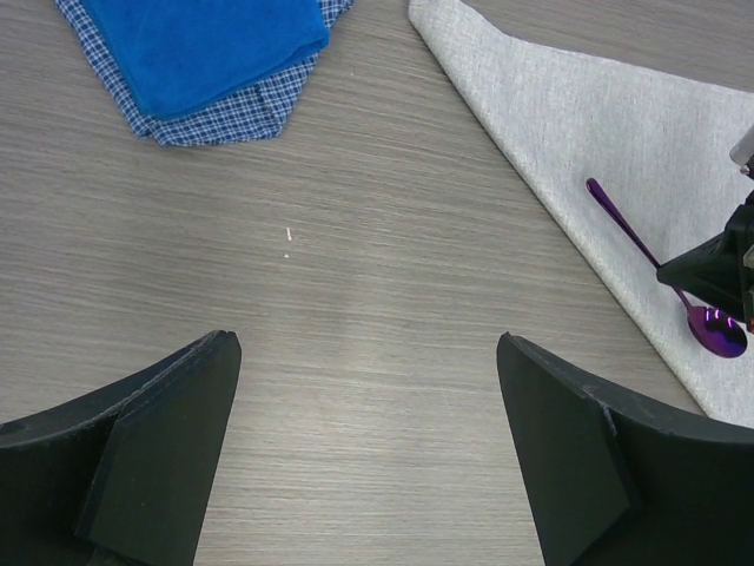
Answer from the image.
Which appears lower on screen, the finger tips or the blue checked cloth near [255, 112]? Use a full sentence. The finger tips are lower in the photo.
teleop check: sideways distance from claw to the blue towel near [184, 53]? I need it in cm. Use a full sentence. With respect to the gripper tips, the lateral displacement of the blue towel near [184, 53] is 13.4 centimetres left.
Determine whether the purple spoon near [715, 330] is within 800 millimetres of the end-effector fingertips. yes
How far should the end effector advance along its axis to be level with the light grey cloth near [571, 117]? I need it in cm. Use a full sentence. For the fingertips to be even with the light grey cloth near [571, 117], the arm must advance 31.0 centimetres.
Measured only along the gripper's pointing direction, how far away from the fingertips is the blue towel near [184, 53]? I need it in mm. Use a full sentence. The forward offset of the blue towel near [184, 53] from the gripper's fingertips along the tool axis is 260 millimetres.
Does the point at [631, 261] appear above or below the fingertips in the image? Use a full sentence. In the image, the point at [631, 261] is above the fingertips.
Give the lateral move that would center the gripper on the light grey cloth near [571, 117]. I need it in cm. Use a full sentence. Measured sideways from the fingers, the position of the light grey cloth near [571, 117] is 18.6 centimetres right.
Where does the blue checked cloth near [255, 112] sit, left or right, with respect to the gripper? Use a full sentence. The side of the gripper that the blue checked cloth near [255, 112] is on is the left.
